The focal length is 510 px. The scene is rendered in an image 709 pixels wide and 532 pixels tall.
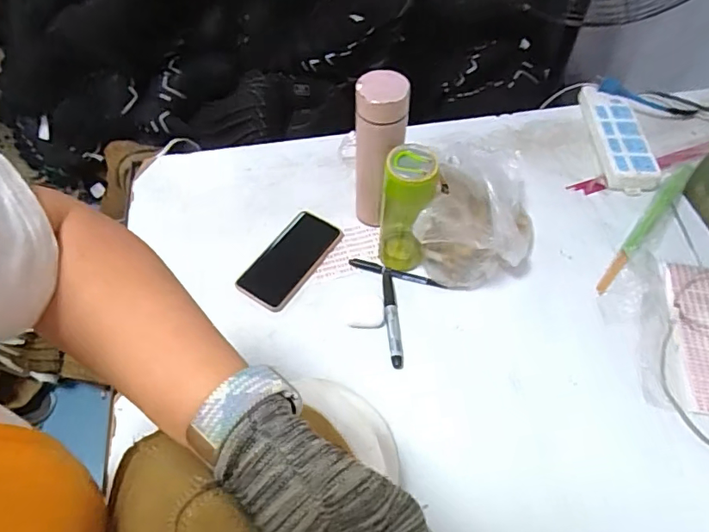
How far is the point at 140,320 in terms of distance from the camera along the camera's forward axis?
0.951 feet

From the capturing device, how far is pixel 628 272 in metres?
0.73

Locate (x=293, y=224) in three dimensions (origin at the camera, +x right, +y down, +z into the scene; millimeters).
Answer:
(-94, -65, 780)

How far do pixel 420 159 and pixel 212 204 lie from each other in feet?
1.23

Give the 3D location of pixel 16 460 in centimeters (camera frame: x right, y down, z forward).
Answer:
(-15.6, 9.0, 23.2)

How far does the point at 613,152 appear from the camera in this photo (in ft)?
2.83

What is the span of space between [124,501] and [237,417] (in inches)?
3.49

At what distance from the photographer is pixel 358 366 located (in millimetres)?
652

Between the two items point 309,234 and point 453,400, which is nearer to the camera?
point 453,400

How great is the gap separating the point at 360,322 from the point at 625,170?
1.706 feet

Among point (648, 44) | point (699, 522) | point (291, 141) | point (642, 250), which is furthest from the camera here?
point (648, 44)

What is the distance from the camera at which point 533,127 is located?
929 millimetres

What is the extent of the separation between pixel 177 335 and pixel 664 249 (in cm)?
73.4

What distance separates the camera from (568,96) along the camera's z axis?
1016 mm

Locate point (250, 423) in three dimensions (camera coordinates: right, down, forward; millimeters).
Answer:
(-54, 81, 261)

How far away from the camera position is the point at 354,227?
789 mm

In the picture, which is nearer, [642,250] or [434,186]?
[434,186]

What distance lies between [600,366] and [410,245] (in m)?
0.29

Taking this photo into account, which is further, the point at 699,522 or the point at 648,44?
the point at 648,44

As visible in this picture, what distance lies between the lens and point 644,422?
2.004ft

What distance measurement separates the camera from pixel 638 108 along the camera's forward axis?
93.5 centimetres

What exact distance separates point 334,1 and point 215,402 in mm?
1583

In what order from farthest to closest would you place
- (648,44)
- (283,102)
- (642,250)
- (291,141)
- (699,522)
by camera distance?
(283,102)
(648,44)
(291,141)
(642,250)
(699,522)
